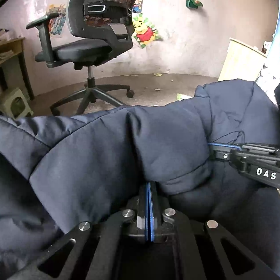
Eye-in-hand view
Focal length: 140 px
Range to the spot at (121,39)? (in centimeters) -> It's about 54.1 centimeters away.
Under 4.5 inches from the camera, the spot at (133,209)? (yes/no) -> yes
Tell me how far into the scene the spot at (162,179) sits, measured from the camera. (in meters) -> That's 0.117 meters.
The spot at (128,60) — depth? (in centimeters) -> 146.3 centimeters, roughly.
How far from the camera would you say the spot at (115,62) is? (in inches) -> Looks like 56.1 inches.
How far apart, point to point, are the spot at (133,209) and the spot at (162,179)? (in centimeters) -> Best guess: 4.3 centimeters.
